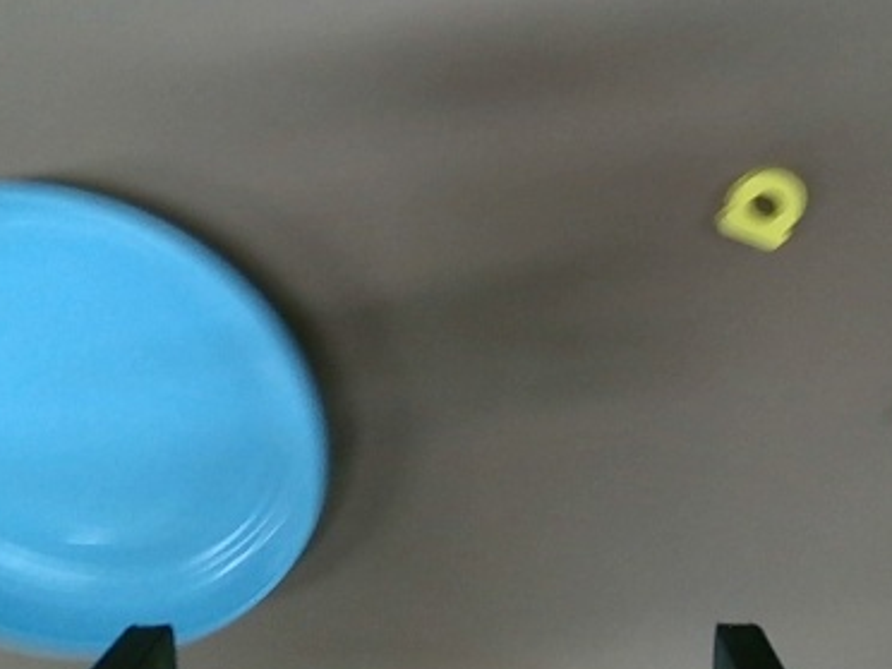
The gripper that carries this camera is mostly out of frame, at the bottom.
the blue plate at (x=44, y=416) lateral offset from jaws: 16.8 centimeters left
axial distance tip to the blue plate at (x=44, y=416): 19.3 centimeters
